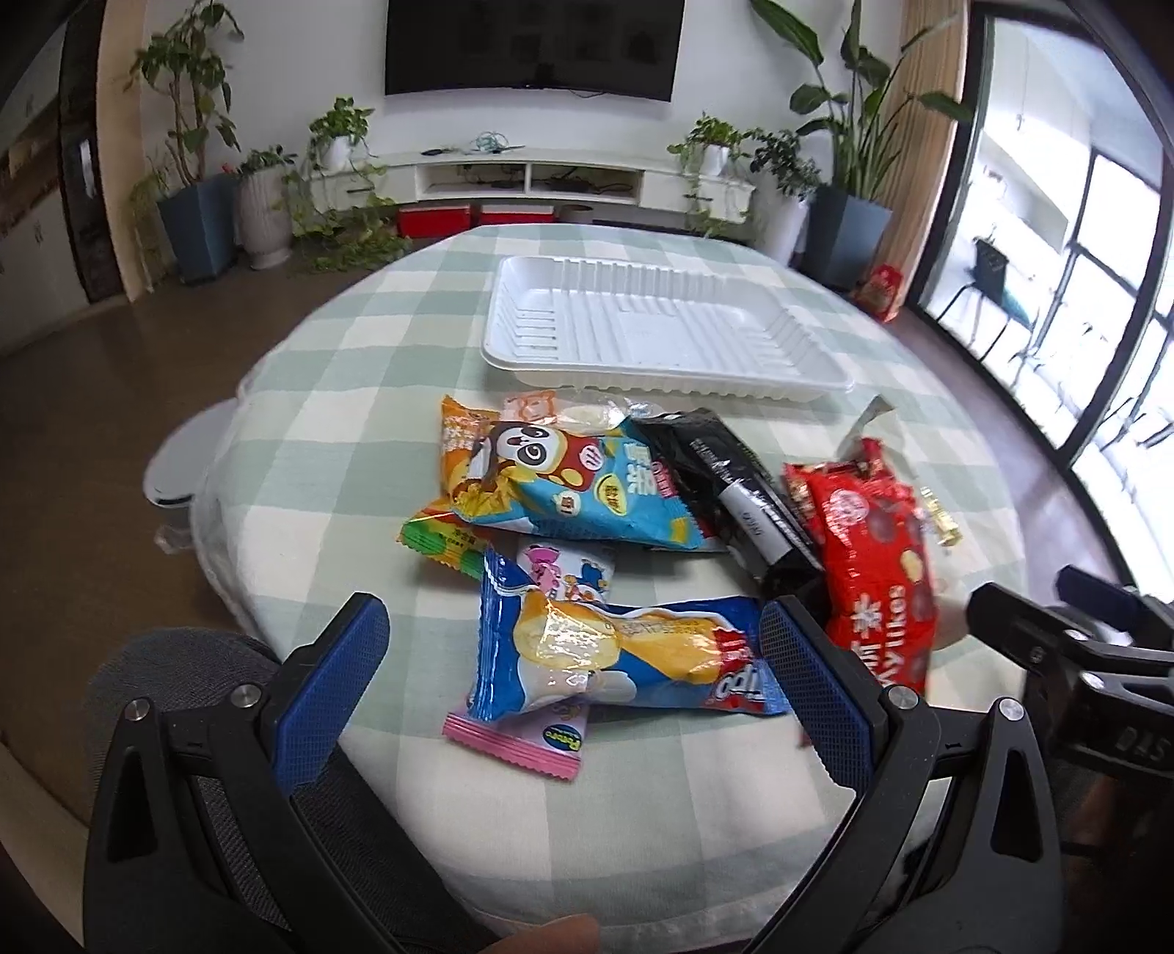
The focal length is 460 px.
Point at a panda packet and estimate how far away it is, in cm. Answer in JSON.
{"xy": [507, 475], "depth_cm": 16.9}
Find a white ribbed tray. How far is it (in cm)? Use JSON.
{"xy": [569, 323], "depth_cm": 33.7}
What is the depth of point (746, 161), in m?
2.057
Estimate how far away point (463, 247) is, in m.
0.458
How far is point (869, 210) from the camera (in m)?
1.816
